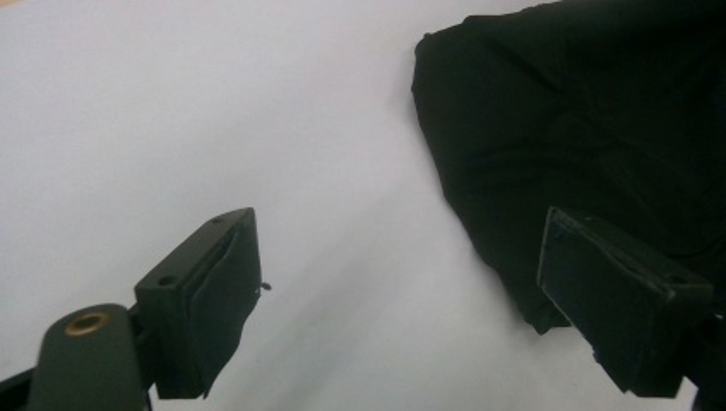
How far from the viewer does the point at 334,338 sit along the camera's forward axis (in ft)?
0.49

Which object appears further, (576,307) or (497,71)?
(497,71)

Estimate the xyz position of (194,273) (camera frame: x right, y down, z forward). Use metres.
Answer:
(-0.031, 0.013, 0.069)

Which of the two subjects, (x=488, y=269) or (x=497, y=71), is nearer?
(x=488, y=269)

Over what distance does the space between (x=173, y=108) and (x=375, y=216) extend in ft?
0.40

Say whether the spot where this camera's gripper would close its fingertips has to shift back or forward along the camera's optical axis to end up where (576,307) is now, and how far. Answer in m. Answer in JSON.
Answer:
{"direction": "back", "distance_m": 0.030}

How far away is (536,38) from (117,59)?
9.12 inches

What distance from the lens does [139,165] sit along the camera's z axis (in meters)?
0.18

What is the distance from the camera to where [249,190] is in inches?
6.96

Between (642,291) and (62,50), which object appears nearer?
(642,291)

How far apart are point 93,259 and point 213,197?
0.05m

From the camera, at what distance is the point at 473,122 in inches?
7.70

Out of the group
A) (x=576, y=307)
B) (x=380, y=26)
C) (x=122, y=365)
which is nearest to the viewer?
(x=122, y=365)

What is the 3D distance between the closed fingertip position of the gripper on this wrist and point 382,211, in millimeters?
67

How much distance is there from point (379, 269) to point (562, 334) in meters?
0.08

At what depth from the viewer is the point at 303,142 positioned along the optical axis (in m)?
0.19

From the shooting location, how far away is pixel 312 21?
243 millimetres

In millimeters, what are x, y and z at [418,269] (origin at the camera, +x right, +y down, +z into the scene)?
(25, 29, 168)

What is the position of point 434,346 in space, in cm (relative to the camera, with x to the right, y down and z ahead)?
(2.9, 5.8, 15.2)

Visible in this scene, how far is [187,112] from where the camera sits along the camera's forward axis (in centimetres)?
19.5

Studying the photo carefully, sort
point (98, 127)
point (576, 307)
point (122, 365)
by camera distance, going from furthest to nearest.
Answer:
point (98, 127) > point (576, 307) > point (122, 365)

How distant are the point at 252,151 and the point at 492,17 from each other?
0.15m

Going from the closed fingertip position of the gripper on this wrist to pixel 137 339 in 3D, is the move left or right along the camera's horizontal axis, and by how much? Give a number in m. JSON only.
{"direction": "left", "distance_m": 0.048}

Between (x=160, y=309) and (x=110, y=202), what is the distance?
0.13 metres

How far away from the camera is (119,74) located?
0.662 ft

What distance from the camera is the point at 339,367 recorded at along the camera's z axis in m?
0.14

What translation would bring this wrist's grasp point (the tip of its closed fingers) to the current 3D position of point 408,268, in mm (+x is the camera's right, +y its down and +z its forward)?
(11, 20, 54)
